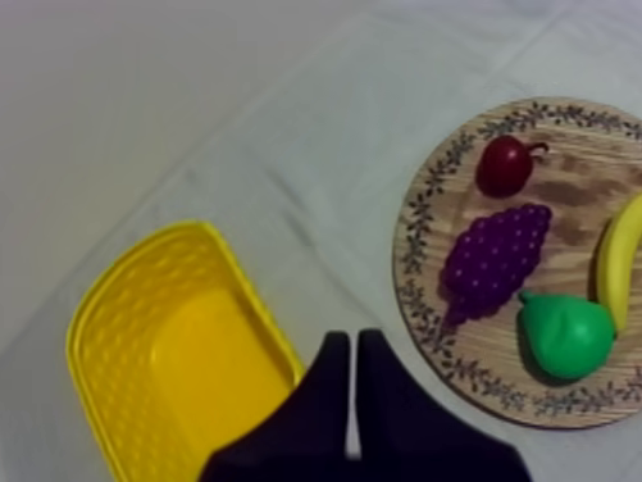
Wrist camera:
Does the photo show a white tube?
No.
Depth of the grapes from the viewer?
38.9 centimeters.
